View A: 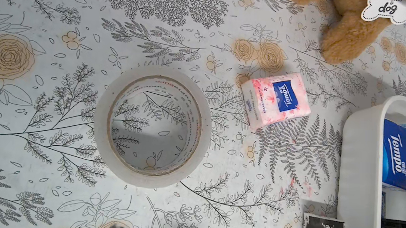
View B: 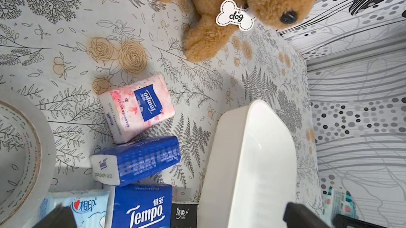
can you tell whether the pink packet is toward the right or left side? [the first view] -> right
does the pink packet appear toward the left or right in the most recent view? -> left
